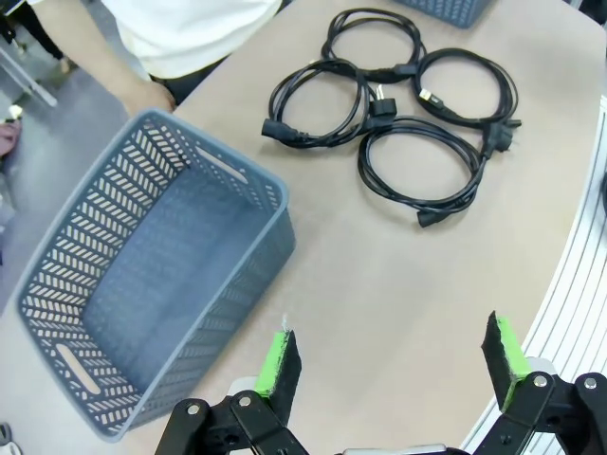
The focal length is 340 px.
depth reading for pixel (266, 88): 50 centimetres
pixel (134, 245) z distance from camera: 43 centimetres
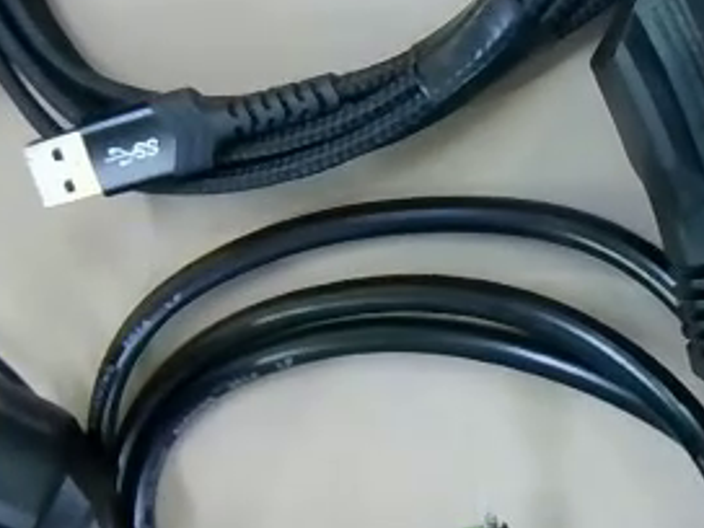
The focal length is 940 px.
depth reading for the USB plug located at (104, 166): 16 centimetres
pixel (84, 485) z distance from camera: 20 centimetres
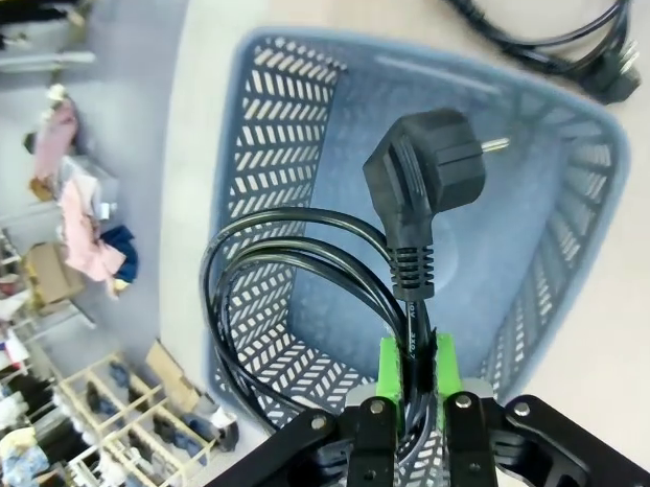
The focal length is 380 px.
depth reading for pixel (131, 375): 230 centimetres
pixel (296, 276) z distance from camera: 38 centimetres
